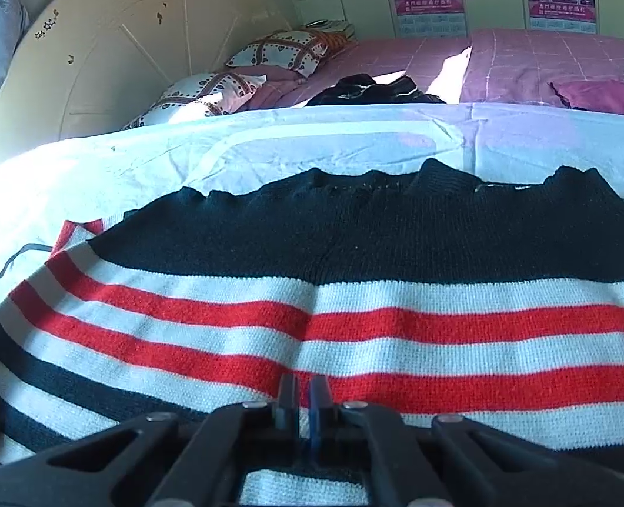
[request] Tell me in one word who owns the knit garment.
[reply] Unknown
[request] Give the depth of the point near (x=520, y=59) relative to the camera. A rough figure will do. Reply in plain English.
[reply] The point near (x=520, y=59) lies at roughly 122 centimeters from the camera.
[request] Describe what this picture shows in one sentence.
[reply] A striped knit garment in black, white and red lies on a pale blue sheet in front of a black gripper, with pink bedding and patterned pillows behind.
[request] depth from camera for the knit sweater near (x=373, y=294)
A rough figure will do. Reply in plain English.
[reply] Along the camera's viewing axis, the knit sweater near (x=373, y=294) is 21 centimeters out.
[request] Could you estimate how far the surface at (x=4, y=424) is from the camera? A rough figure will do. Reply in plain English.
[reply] The photo places the surface at (x=4, y=424) at a depth of 18 centimeters.
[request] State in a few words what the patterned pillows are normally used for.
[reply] Resting the head on
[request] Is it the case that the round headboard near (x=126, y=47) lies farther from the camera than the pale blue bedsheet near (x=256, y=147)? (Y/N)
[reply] Y.
